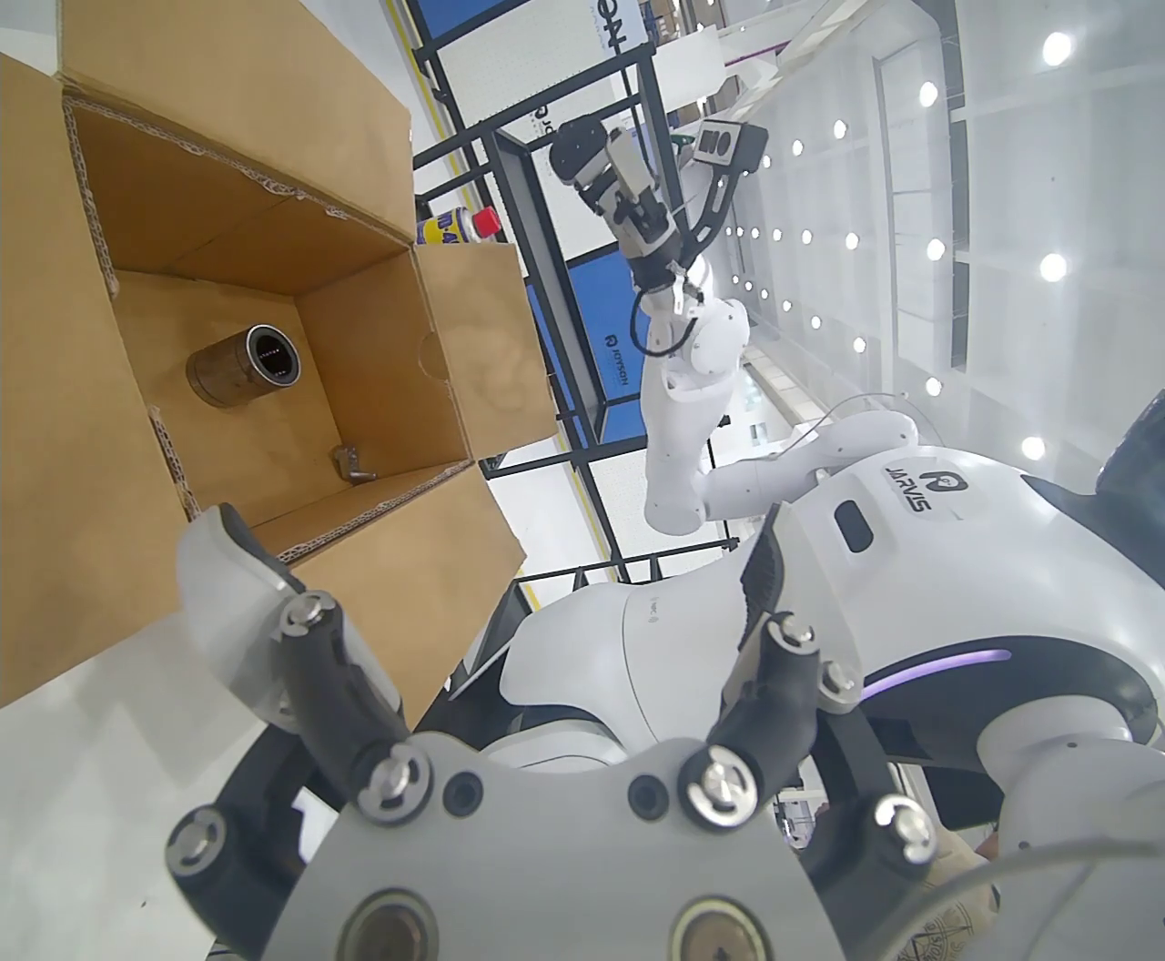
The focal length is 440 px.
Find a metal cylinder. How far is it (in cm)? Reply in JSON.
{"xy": [257, 361], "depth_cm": 32.6}
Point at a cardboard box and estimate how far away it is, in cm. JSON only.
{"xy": [240, 161], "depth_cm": 24.1}
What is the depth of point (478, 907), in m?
0.047
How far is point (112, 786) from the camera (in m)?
0.246
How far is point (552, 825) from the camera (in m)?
0.054
